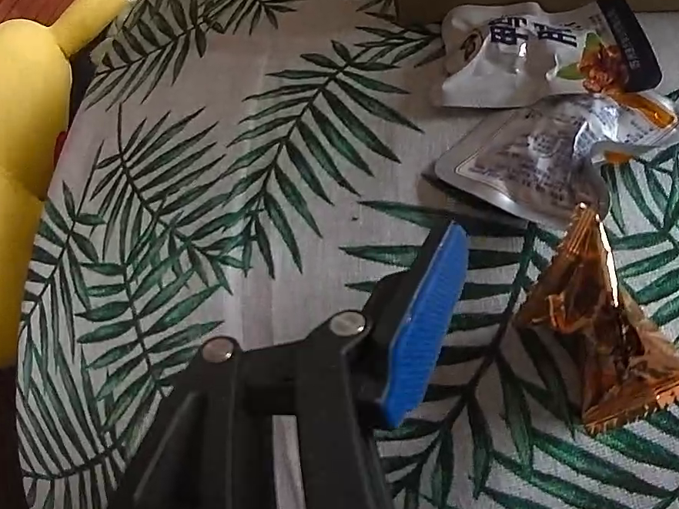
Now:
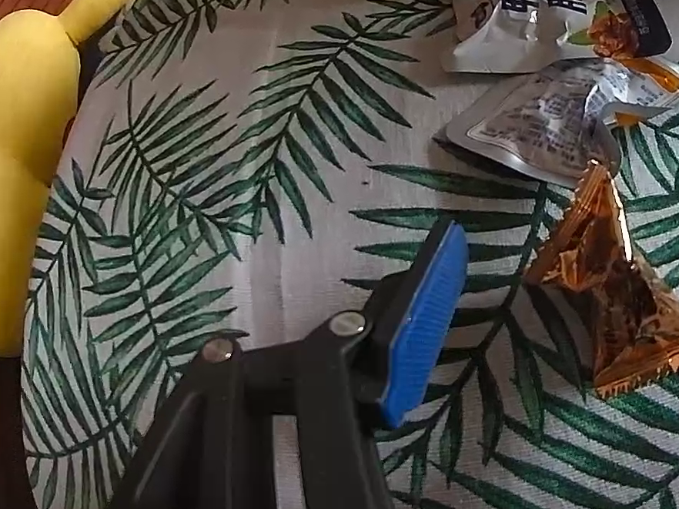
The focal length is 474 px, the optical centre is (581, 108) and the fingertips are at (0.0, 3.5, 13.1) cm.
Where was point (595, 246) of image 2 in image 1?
[583, 288]
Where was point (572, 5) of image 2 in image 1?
[562, 37]
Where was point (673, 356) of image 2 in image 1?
[661, 393]
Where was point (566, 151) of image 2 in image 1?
[554, 190]
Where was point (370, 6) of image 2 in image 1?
[359, 34]
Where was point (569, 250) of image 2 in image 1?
[557, 293]
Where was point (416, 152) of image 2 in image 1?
[404, 189]
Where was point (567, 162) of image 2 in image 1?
[556, 201]
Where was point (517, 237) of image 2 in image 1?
[506, 276]
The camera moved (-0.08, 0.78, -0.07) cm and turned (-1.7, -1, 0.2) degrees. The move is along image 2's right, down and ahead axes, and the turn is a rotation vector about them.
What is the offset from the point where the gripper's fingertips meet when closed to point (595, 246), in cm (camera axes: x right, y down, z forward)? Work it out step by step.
Match in image 1: (583, 288)
Lens distortion: too large to triangulate
Depth ≈ 11.7 cm
Right of the camera = (x − centre x) × depth / focal length = (595 − 581) × 11.7 / 474 = 0.3 cm
Down from the camera = (y − centre y) × depth / focal length = (246 − 108) × 11.7 / 474 = 3.4 cm
From the fingertips = (right, down, depth) − fingertips = (0.3, 3.4, 11.7) − (0.0, 3.5, 13.1) = (0.3, -0.1, -1.4) cm
Between the fingers? yes
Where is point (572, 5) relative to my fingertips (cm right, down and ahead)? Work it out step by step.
Match in image 1: (562, 37)
Lens distortion: too large to triangulate
Depth ≈ 18.3 cm
Right of the camera = (x − centre x) × depth / focal length = (572 − 581) × 18.3 / 474 = -0.3 cm
Down from the camera = (y − centre y) × depth / focal length = (5 − 108) × 18.3 / 474 = -4.0 cm
From the fingertips = (right, down, depth) − fingertips = (-0.3, -4.0, 18.3) − (0.0, 3.5, 13.1) = (-0.3, -7.5, 5.2) cm
Between the fingers? no
